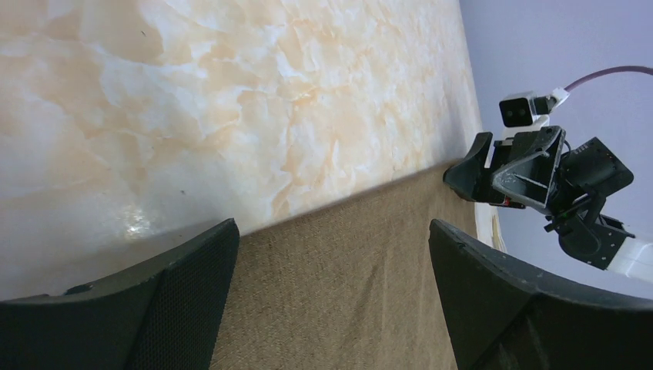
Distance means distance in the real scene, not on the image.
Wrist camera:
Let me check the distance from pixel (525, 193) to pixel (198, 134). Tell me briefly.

Straight line: 36.6 centimeters.

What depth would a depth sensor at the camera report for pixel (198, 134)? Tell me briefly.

Maybe 14.4 centimeters.

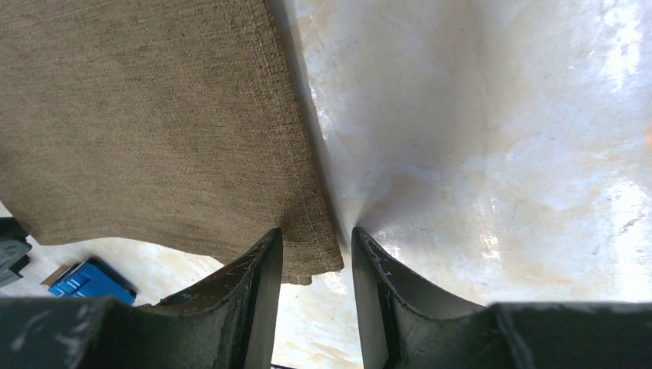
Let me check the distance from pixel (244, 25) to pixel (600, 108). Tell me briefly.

Straight line: 10.2 centimeters.

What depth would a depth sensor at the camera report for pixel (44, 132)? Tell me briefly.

Maybe 18.3 centimeters.

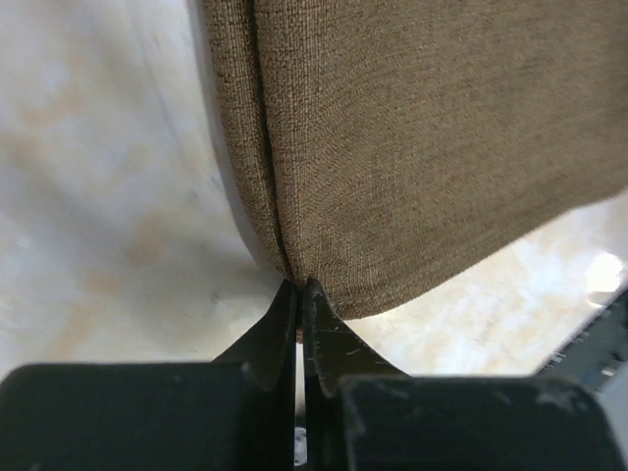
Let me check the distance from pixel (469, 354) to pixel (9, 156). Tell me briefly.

Straight line: 23.7 centimeters.

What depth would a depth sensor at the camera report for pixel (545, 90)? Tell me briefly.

Maybe 17.8 centimeters.

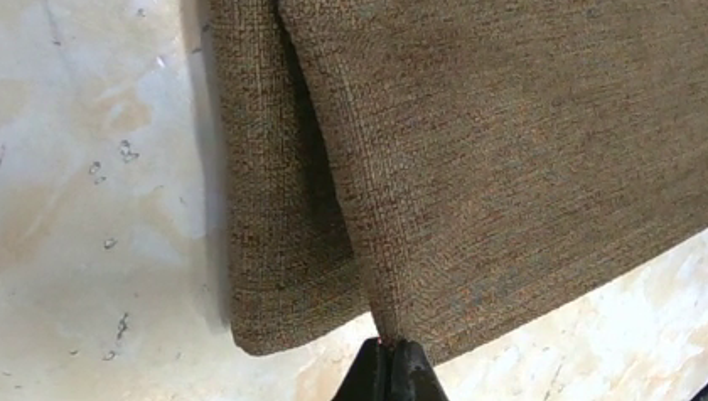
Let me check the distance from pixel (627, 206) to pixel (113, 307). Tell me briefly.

Straight line: 15.7 centimeters.

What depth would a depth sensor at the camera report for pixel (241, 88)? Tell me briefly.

Maybe 14.5 centimeters.

